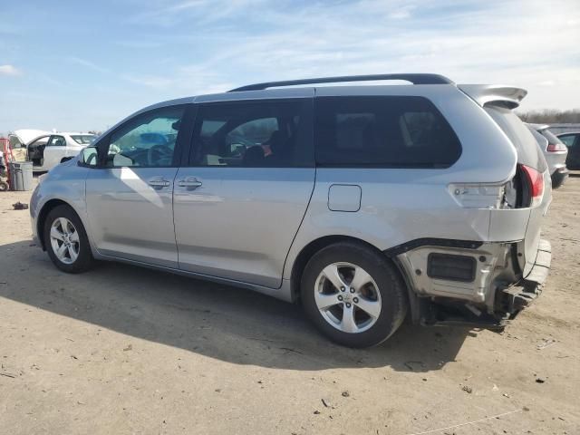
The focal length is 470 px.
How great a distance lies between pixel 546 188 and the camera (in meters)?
3.46

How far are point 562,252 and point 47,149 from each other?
1615cm

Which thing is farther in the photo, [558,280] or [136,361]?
[558,280]

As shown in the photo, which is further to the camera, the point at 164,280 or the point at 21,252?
the point at 21,252

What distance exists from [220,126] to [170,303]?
1682mm

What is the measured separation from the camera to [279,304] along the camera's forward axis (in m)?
4.41

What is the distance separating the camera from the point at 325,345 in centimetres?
357

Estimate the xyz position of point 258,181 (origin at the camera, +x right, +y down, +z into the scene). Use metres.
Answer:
(-0.25, -0.28, 3.73)

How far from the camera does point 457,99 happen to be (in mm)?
3174

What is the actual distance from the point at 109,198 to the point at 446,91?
3.24m

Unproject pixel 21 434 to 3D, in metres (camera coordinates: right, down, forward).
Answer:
(-1.43, 1.16, 2.52)

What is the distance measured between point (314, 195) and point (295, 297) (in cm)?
86

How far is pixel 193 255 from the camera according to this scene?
13.7ft

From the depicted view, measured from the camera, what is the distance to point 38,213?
205 inches

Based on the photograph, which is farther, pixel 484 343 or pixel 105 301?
pixel 105 301

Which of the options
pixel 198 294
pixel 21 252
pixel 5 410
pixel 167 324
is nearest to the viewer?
pixel 5 410

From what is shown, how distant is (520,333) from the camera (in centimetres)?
376

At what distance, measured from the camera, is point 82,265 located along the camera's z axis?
5055 mm

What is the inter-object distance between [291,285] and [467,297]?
130 centimetres

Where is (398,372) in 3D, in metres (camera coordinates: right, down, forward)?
(0.73, 1.05, 3.21)

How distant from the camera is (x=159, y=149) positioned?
4.45 m

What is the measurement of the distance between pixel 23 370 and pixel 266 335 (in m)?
1.71

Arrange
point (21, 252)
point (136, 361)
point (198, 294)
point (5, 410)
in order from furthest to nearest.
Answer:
point (21, 252), point (198, 294), point (136, 361), point (5, 410)
